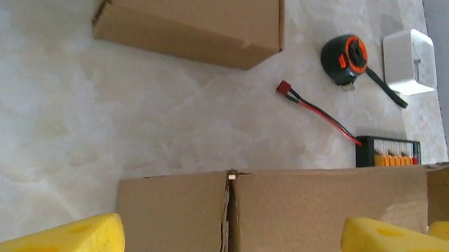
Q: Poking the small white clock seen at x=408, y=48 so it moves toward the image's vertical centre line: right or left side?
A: Right
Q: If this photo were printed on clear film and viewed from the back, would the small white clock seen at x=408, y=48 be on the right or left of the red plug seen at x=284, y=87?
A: Left
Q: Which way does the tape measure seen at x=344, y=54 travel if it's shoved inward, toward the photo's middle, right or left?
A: Left
